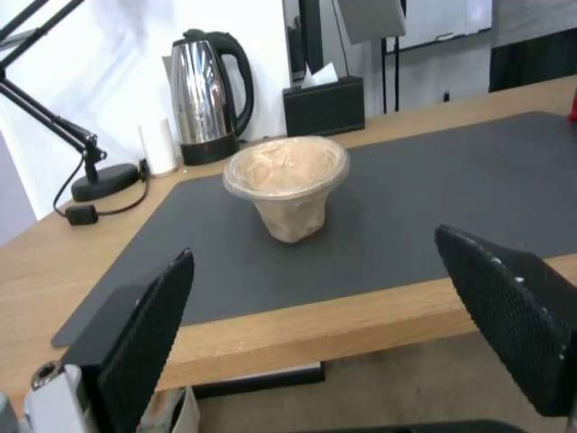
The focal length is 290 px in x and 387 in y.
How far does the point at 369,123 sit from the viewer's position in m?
0.795

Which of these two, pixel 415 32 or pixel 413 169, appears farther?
pixel 415 32

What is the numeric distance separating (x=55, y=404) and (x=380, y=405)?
1.262m

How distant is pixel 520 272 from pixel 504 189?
0.346 m

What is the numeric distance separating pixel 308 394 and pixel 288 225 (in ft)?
3.478

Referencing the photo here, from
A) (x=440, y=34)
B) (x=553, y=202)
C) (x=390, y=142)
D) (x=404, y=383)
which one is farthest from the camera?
(x=440, y=34)

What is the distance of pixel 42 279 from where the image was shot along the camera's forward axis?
1.279ft

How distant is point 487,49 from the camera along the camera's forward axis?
2.740 m

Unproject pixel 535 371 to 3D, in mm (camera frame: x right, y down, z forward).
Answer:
(65, 30, 75)

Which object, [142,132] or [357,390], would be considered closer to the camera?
[142,132]

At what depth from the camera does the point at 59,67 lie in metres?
0.810

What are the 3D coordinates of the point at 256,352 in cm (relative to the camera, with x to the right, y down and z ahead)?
(-2.4, 7.9, 22.9)

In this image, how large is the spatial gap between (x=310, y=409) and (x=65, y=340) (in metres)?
1.056

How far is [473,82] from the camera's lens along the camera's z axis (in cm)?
287.7

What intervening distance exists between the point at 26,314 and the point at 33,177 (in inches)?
30.88

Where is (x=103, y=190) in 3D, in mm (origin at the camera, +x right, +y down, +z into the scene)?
(-416, -48, 654)

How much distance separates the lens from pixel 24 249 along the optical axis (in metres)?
0.485

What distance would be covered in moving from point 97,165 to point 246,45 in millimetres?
537

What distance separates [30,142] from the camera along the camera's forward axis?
876 mm

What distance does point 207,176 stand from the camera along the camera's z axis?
635mm

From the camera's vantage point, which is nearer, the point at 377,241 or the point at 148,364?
the point at 148,364

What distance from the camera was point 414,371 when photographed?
123.1 centimetres

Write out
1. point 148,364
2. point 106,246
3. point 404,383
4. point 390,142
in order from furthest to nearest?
point 404,383 → point 390,142 → point 106,246 → point 148,364
